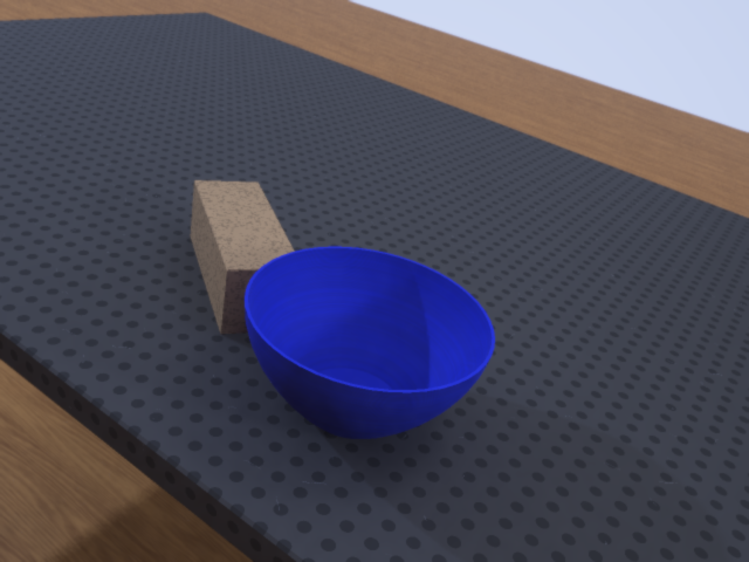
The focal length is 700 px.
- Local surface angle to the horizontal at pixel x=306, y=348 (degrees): 50 deg
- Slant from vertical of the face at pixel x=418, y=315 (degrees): 28 deg
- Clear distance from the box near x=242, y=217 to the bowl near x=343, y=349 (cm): 1.6 centimeters
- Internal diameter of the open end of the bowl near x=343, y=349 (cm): 16.2 centimeters
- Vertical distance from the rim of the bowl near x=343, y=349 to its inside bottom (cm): 7.9 centimeters
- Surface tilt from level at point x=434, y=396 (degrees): 83 deg
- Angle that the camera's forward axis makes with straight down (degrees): 60 deg
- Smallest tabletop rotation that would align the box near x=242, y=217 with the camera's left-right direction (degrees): 69 deg
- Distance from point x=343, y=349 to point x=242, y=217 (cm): 14.9 centimeters
